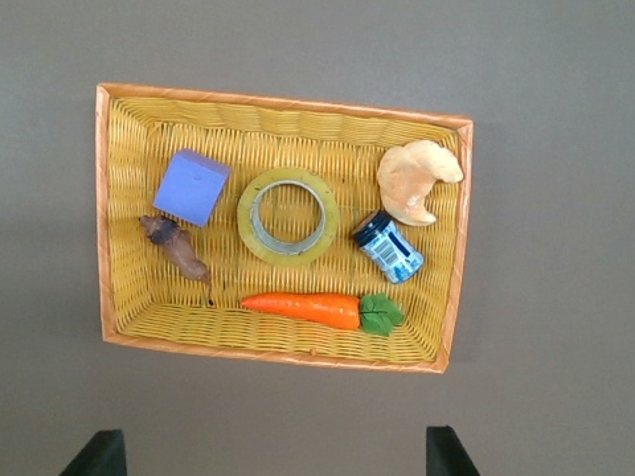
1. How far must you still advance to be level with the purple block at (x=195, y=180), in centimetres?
39.3 centimetres
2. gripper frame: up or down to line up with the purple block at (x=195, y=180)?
up
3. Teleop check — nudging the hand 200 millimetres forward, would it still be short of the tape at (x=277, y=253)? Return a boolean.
true
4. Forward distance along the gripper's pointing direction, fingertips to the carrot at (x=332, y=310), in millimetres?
436 millimetres
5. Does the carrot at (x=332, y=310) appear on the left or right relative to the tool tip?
right
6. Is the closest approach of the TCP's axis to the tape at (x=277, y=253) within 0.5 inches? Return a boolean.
false
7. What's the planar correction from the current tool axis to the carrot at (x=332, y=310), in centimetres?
right: 4.0 centimetres, down: 6.3 centimetres
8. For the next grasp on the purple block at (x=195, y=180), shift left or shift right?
left
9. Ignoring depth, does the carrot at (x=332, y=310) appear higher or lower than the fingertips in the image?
higher
